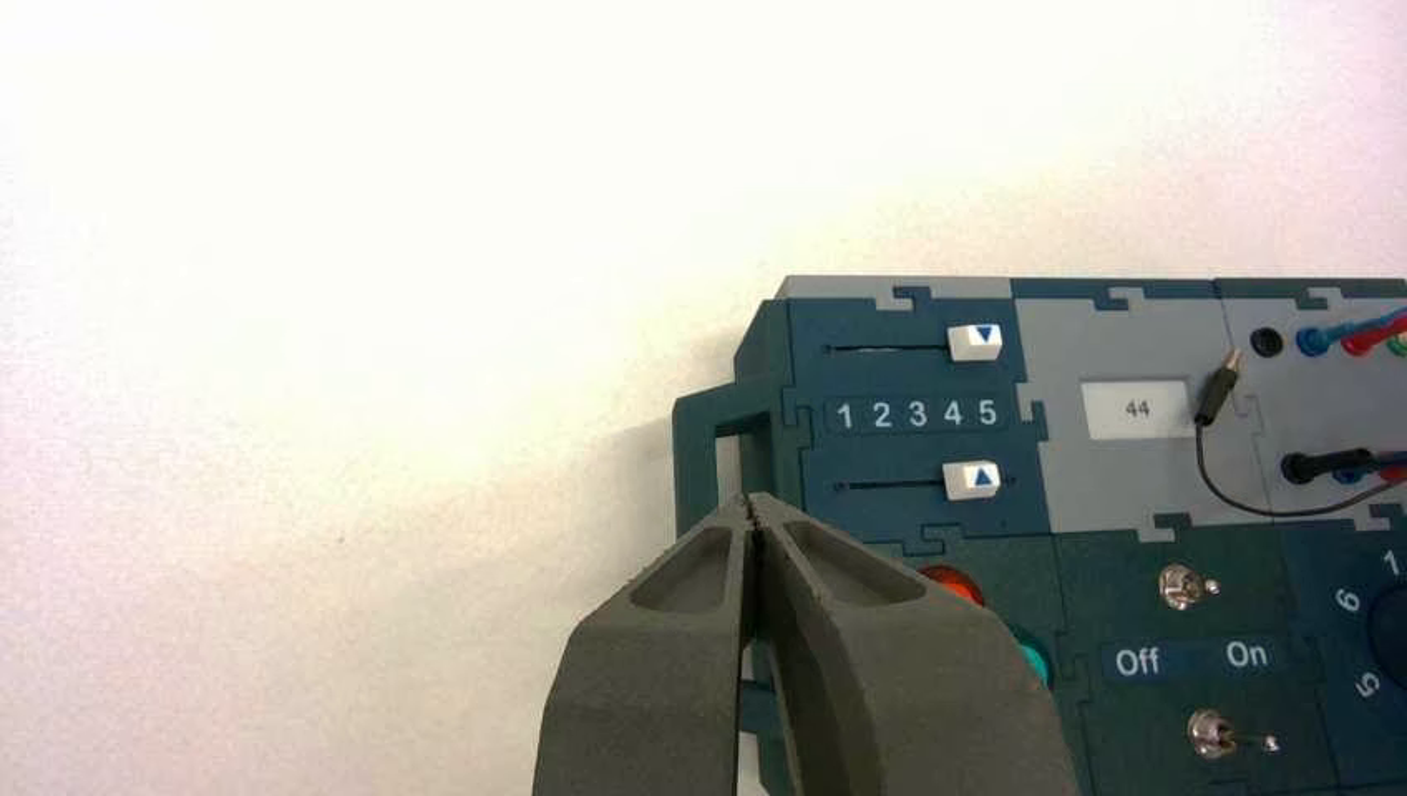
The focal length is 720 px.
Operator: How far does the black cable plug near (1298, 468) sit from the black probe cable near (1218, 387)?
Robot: 5 centimeters
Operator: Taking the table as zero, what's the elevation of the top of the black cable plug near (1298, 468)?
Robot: 11 centimeters
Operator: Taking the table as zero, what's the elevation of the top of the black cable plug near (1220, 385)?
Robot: 9 centimeters
